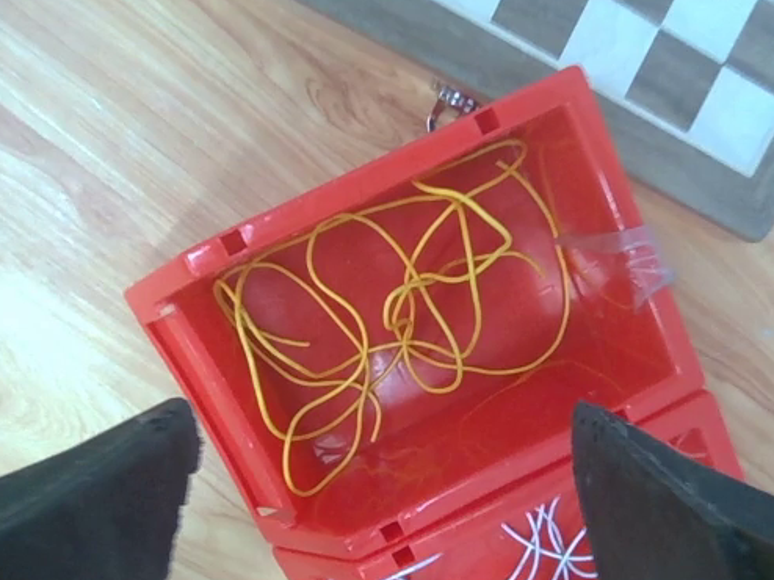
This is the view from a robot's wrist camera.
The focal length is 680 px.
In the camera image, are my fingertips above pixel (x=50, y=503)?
yes
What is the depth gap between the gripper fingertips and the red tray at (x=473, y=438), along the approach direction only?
6.1 centimeters
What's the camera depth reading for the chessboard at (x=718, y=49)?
26.7 centimeters
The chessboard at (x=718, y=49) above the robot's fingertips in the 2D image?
yes
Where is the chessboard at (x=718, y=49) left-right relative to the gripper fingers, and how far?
right 12.9 centimeters
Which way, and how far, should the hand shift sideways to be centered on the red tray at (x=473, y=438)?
right 3.1 centimeters
